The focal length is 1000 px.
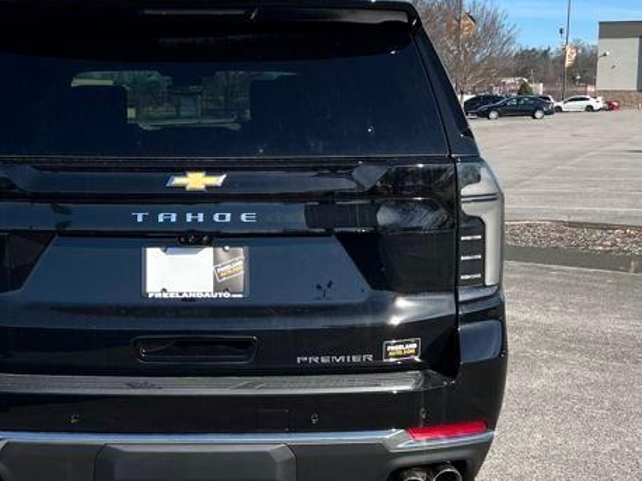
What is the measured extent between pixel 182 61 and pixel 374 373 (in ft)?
3.75

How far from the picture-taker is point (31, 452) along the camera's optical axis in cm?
292

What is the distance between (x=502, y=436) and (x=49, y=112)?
2850 millimetres

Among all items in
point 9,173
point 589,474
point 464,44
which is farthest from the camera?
point 464,44

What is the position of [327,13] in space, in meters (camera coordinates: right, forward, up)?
(0.02, 3.15, 0.71)

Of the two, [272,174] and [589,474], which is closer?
[272,174]

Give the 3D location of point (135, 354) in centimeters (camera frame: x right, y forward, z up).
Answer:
(-55, 293, -34)

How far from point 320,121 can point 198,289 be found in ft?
2.11

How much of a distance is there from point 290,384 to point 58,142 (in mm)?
1015

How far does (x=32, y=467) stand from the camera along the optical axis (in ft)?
9.63

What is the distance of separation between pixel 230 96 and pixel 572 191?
1470 cm

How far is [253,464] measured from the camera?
296 centimetres

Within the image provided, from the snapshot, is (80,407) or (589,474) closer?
(80,407)

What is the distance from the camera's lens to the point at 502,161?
81.8ft

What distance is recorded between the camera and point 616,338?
273 inches

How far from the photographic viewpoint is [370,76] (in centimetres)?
321

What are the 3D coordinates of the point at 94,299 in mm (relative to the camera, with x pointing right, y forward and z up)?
(-670, 2901, -175)

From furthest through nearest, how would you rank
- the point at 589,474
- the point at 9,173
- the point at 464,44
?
the point at 464,44
the point at 589,474
the point at 9,173

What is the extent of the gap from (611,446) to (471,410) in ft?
6.31

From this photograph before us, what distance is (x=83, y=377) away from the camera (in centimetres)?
292

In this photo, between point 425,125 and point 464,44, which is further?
point 464,44

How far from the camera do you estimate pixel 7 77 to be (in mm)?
3049

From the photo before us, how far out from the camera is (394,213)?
10.0 ft
